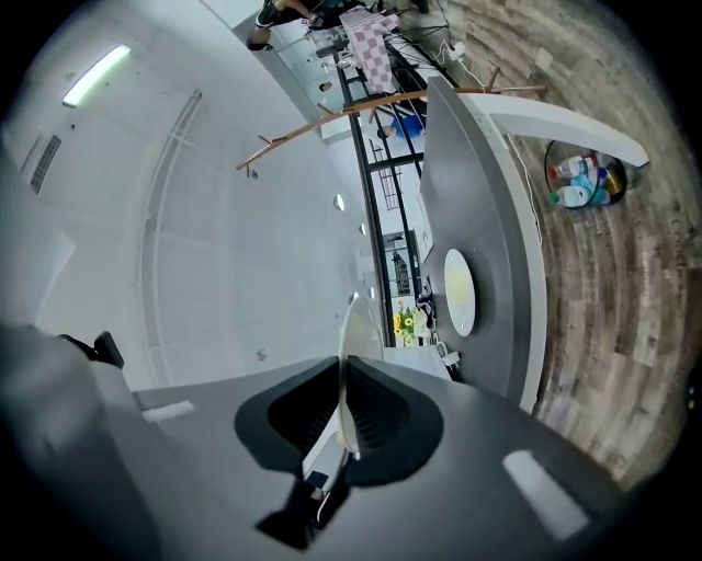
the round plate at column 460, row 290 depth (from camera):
0.9 ft
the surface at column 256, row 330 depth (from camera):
9.4 ft
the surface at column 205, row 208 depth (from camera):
7.0 ft
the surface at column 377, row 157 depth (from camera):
13.7 ft
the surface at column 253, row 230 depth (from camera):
10.2 ft
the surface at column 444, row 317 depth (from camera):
1.3 ft
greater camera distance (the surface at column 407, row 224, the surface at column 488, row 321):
the surface at column 407, row 224
